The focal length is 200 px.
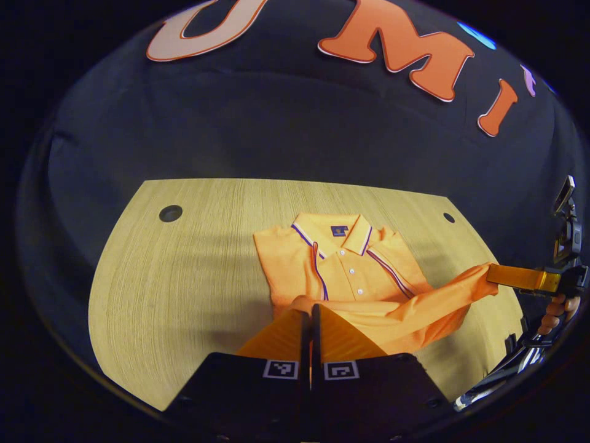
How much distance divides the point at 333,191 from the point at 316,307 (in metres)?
0.388

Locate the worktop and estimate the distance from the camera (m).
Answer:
(187, 282), 0.247 m

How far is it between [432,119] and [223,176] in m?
0.576

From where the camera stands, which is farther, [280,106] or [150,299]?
[280,106]

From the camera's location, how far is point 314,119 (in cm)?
37.7

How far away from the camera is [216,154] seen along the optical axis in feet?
1.377

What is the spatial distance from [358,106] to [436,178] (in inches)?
14.51

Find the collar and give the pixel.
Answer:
(334, 231)

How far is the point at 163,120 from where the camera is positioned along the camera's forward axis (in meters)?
0.329

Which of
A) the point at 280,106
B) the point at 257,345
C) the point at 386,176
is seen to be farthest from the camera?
the point at 386,176

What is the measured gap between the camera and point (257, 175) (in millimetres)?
470

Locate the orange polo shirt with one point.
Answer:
[346,271]

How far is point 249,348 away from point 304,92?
1.484 ft

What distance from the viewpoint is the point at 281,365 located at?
6.0 centimetres

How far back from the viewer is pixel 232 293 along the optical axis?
249 mm

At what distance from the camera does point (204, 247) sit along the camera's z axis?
0.987ft

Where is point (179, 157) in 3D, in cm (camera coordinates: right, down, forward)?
(-29.0, -18.2, 40.7)

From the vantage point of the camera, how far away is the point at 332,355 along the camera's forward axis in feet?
0.240

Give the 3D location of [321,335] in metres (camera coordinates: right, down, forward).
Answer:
(0.014, 0.074, 0.095)
